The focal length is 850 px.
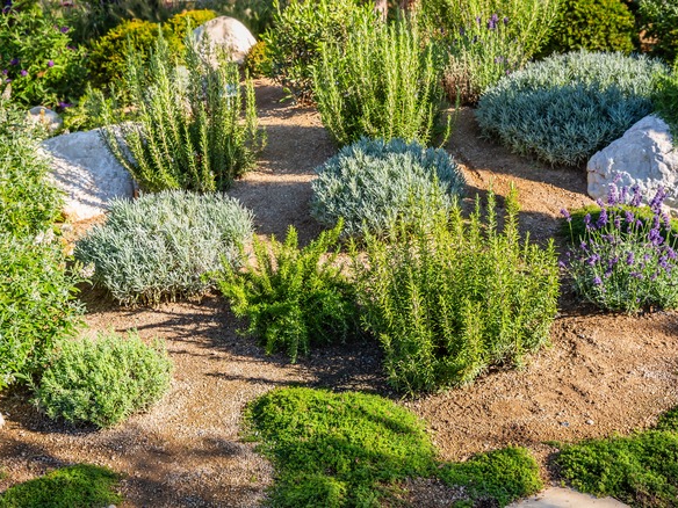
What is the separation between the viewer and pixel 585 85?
7540 mm

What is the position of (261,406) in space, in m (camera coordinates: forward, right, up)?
(4.63, -0.42, -0.83)

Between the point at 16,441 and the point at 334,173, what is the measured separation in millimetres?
3075

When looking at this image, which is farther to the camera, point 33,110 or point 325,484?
point 33,110

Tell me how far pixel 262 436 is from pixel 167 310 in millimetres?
1754

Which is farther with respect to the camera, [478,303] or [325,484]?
[478,303]

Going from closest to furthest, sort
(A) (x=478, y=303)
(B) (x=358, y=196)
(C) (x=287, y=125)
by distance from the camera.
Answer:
(A) (x=478, y=303)
(B) (x=358, y=196)
(C) (x=287, y=125)

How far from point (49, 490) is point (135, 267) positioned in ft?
6.62

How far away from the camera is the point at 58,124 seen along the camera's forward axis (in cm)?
913

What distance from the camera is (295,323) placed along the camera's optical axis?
5083mm

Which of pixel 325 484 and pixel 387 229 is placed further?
pixel 387 229

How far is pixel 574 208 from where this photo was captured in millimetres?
6768

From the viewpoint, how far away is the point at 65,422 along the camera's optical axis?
4.68m

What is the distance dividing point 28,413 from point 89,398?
499mm

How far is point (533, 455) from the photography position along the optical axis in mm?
4210

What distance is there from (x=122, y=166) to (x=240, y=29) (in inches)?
145

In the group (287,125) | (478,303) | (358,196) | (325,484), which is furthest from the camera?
(287,125)

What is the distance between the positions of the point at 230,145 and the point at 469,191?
2040mm

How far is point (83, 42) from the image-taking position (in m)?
11.5

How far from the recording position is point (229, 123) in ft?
23.6

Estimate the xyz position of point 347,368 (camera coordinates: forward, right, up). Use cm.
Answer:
(511, 5, -68)

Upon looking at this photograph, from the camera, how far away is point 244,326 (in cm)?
555

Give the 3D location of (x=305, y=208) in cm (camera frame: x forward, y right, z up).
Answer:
(700, -27, 38)
